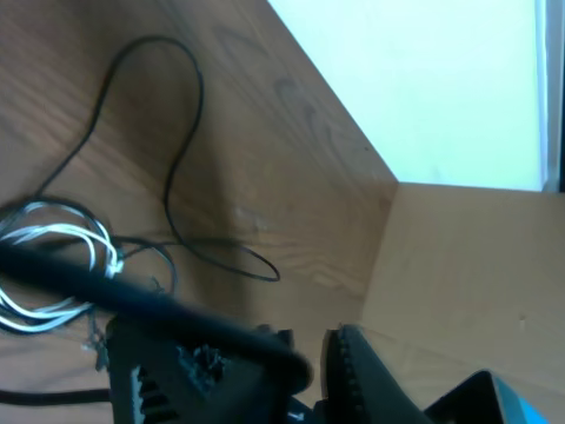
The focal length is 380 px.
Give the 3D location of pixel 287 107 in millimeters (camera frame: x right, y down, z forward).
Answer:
(10, -176, 649)

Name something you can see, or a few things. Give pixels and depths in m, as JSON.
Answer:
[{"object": "cardboard wall", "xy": [494, 283], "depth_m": 0.823}]

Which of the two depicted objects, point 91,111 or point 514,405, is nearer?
point 514,405

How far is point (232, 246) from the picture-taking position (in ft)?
1.946

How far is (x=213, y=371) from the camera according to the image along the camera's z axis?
114mm

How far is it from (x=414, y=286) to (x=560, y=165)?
0.416 meters

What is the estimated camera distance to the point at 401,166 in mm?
957

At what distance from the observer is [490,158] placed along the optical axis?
786mm

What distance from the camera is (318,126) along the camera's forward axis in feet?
2.375

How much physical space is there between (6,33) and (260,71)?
324 mm

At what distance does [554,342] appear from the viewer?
0.723m

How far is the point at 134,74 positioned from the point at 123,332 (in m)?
0.392

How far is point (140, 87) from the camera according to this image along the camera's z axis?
0.446 meters

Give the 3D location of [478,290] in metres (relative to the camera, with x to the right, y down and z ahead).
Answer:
(0.447, 0.178, 0.839)

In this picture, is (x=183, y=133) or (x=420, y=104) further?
(x=420, y=104)

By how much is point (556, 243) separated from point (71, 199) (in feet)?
2.938

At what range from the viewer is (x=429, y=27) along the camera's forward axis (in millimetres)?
521

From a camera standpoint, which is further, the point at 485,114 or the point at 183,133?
the point at 485,114
